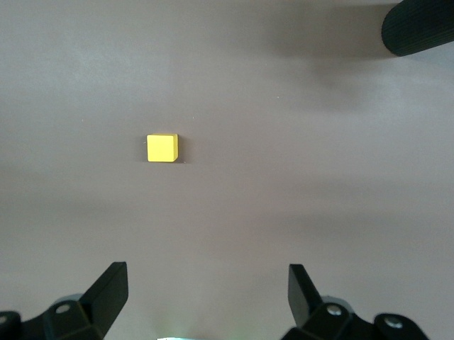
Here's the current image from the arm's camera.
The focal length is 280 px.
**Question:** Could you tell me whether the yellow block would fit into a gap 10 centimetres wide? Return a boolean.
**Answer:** True

